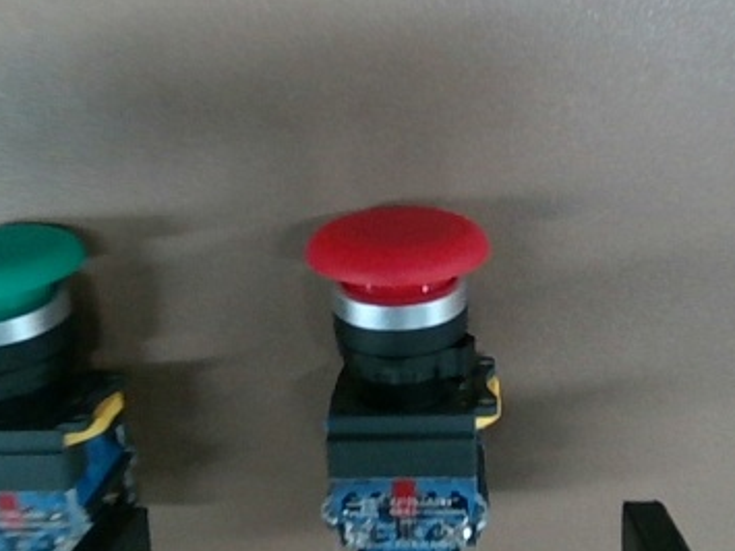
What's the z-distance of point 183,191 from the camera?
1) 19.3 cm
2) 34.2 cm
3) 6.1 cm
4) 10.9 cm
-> 1) 19.3 cm
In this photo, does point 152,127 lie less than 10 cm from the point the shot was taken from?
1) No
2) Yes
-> 1) No
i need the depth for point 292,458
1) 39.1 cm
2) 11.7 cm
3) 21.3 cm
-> 3) 21.3 cm
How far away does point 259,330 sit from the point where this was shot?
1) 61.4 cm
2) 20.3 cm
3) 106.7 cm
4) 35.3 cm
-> 2) 20.3 cm
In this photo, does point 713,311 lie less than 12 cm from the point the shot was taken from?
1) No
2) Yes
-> 1) No
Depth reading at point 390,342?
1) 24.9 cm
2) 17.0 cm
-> 2) 17.0 cm
